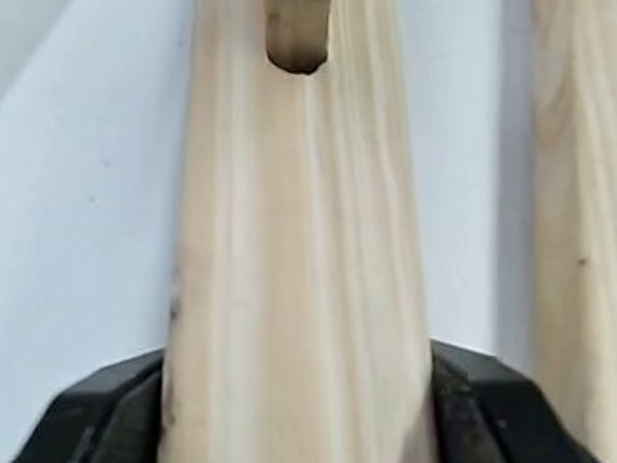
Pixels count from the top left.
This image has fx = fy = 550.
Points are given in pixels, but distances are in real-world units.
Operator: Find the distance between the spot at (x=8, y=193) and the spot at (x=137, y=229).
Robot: 1.1 inches
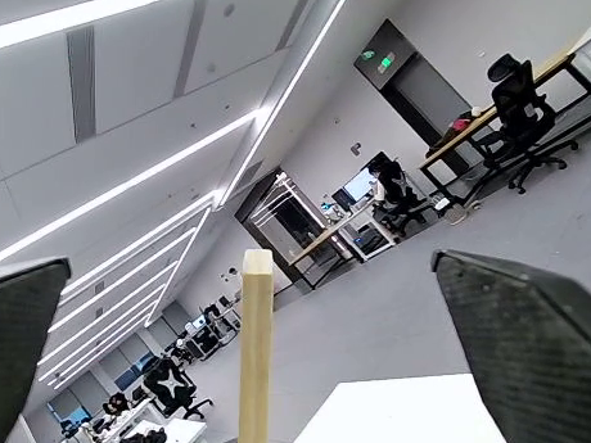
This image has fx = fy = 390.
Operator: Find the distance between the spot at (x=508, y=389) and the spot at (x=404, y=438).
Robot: 23.4 inches
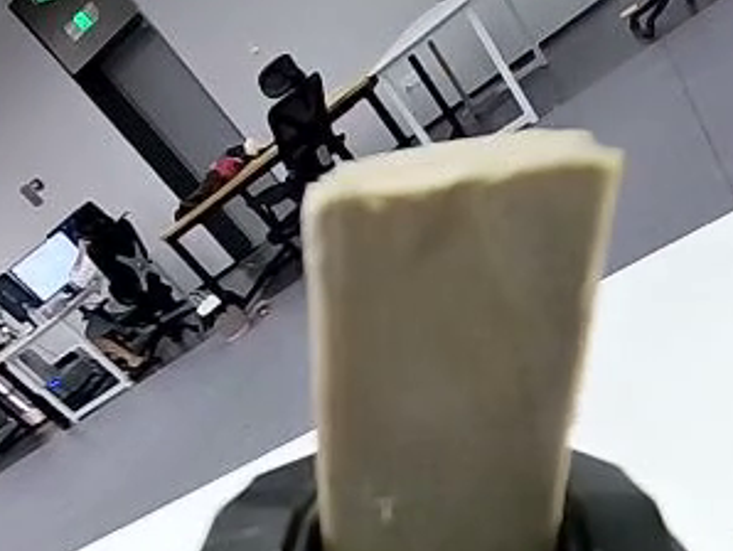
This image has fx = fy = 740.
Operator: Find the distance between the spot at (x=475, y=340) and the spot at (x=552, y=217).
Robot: 0.5 inches
